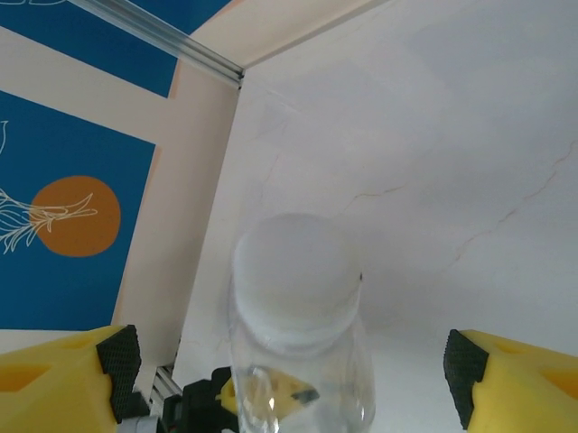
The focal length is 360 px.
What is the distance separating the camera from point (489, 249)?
32.9 centimetres

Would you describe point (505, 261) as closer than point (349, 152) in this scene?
Yes

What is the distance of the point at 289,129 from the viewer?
62.2 cm

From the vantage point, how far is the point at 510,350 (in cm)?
7.7

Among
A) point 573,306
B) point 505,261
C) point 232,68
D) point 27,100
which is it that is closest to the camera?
point 573,306

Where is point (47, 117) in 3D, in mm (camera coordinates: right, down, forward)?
(-444, -183, 651)

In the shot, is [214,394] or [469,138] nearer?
[214,394]

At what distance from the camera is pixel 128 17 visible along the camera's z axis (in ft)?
2.335

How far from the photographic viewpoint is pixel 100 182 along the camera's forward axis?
71.2cm

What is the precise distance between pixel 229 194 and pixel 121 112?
28.2cm

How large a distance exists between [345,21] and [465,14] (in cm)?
22.1

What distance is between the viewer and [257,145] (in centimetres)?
69.1

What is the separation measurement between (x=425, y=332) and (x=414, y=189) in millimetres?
155

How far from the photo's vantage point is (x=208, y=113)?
33.51 inches

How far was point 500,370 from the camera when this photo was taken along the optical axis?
0.071m

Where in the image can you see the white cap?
(293,271)

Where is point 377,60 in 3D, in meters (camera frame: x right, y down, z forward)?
(0.126, -0.219, 0.495)

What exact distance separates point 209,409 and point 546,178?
1.082ft
